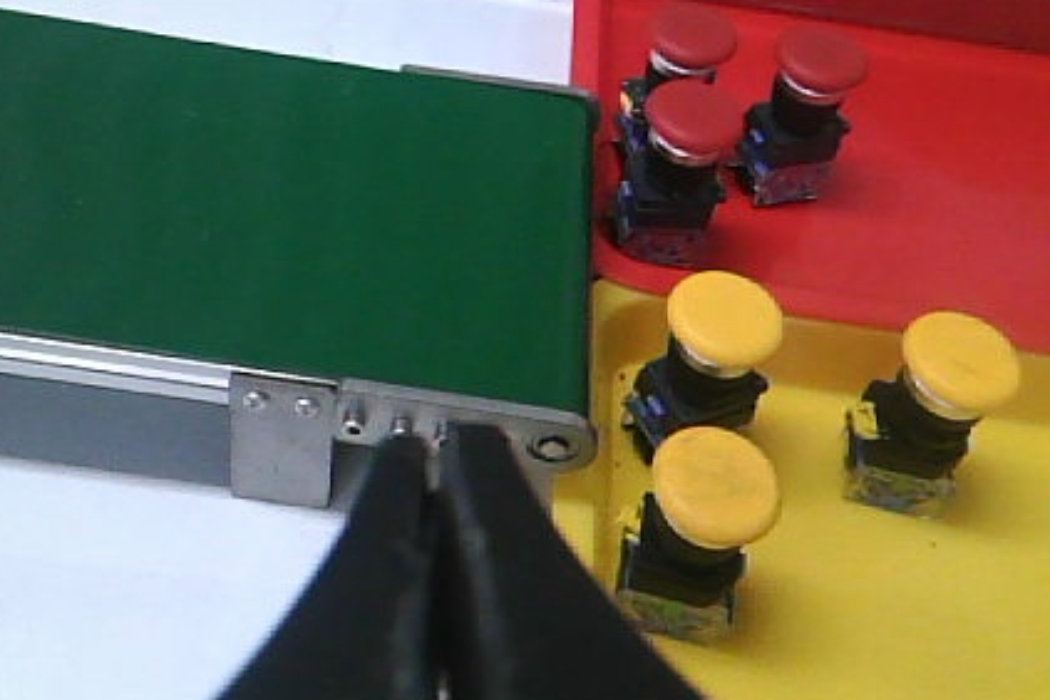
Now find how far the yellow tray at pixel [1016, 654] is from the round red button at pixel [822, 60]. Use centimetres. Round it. 22
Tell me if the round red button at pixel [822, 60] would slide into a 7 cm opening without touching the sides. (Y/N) Y
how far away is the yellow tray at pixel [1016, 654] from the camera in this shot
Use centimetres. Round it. 40
